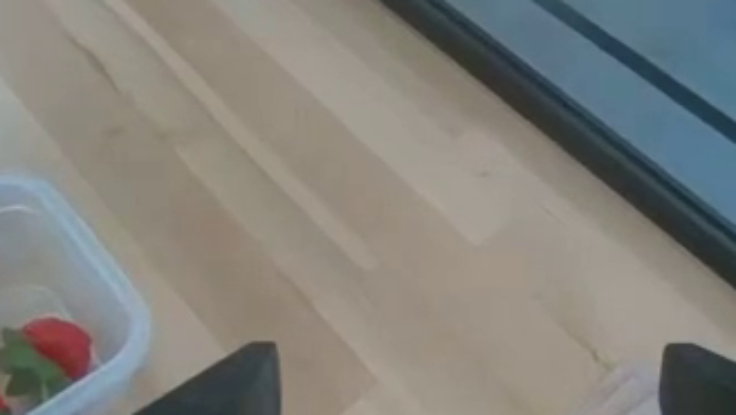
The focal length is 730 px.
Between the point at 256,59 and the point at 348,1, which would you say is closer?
the point at 256,59

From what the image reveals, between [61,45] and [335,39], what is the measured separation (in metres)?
0.173

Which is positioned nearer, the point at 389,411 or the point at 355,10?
the point at 389,411

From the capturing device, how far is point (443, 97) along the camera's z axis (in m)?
0.479

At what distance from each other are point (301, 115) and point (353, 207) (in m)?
0.077

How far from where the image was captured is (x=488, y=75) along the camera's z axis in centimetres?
48.5

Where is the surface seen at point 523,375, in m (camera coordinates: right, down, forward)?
(0.079, 0.084, 0.356)

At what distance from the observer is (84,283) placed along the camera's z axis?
329 millimetres

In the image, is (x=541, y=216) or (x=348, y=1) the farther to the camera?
(x=348, y=1)

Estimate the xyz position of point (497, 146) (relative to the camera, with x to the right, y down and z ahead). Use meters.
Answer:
(0.081, -0.037, 0.455)

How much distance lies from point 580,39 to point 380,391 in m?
1.878

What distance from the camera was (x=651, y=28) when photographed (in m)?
2.109

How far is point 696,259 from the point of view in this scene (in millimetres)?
414

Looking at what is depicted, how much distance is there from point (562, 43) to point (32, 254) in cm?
186.3

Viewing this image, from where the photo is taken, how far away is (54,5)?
50.2 cm

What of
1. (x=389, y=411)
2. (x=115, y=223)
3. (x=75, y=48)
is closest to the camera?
(x=389, y=411)

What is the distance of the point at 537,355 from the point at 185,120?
24.7cm

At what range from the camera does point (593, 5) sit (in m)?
2.144

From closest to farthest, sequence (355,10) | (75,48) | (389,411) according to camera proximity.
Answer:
(389,411) → (75,48) → (355,10)

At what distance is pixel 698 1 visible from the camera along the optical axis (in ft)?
7.279

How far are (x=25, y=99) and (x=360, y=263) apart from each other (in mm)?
223

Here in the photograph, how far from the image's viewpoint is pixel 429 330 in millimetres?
367

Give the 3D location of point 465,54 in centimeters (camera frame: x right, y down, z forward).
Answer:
(6.6, -10.2, 49.2)
